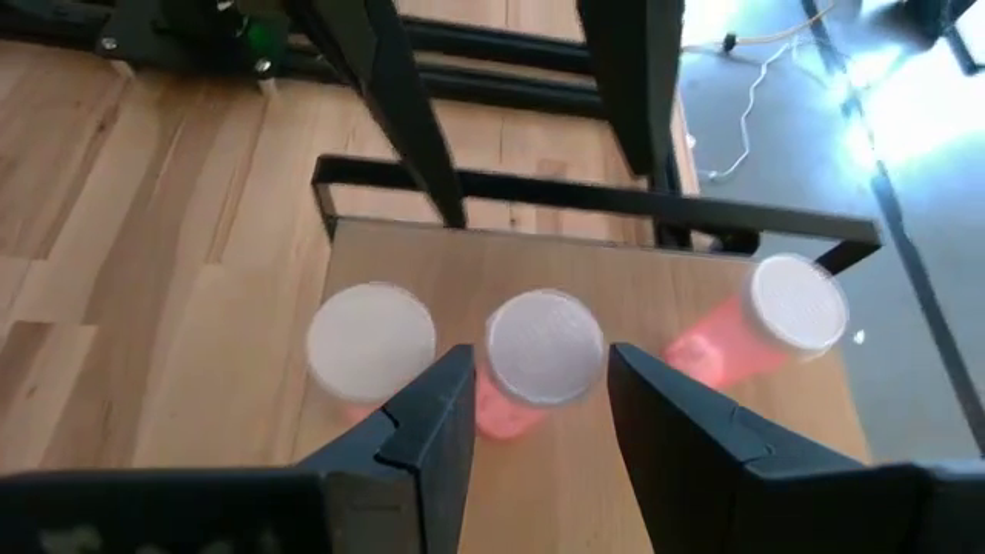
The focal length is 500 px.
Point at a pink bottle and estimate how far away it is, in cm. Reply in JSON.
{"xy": [777, 323], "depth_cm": 12.8}
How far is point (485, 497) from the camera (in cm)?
14.6
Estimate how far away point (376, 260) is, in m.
0.18
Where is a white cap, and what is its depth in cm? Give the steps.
Pixel: (371, 331)
Opposite edges: (317, 380), (419, 301)
Size in the image = sqrt((419 - 317)^2 + (380 - 301)^2) = 129 px
Physical size: about 2.7 cm
Depth = focal length * physical size / size in the image = 500 * 2.7 / 129 = 10.5 cm
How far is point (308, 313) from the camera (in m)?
0.32
